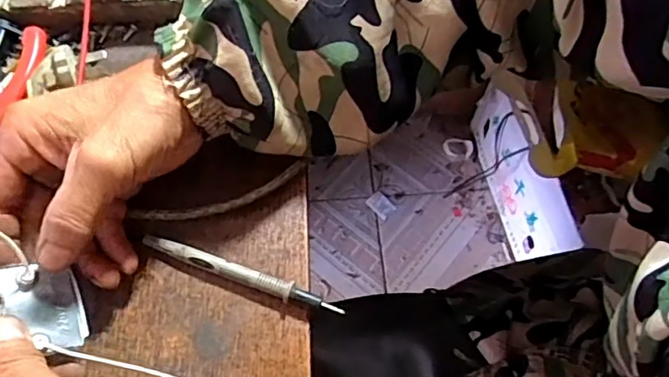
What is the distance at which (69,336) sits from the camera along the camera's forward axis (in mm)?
281

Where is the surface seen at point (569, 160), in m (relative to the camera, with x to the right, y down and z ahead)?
(0.337, -0.040, 0.817)

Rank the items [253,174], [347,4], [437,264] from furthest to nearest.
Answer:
[437,264] > [253,174] > [347,4]

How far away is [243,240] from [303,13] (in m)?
0.137

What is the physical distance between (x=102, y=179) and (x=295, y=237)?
0.392 feet

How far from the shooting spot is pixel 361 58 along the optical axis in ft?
1.002

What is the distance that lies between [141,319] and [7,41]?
0.709 feet

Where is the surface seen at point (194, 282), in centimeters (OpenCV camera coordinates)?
(-8.2, 5.5, 32.4)

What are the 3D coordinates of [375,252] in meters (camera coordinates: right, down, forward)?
(0.084, 0.133, 1.160)

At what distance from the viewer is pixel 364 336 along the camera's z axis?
1.892ft

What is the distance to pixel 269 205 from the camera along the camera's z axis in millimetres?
345

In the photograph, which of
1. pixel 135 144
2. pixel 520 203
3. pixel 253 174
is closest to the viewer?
pixel 135 144

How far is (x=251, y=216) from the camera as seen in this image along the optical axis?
0.343 m

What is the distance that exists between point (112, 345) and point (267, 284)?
0.303 feet

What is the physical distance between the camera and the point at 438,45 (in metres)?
0.334

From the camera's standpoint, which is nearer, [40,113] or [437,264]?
[40,113]

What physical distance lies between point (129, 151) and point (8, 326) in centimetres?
10.1

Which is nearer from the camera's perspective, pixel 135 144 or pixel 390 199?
pixel 135 144

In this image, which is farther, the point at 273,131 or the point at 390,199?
the point at 390,199

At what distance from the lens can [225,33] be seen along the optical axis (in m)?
0.272

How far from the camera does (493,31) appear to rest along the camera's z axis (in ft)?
1.109

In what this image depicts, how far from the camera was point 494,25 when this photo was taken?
1.102 feet

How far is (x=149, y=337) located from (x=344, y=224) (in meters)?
0.878
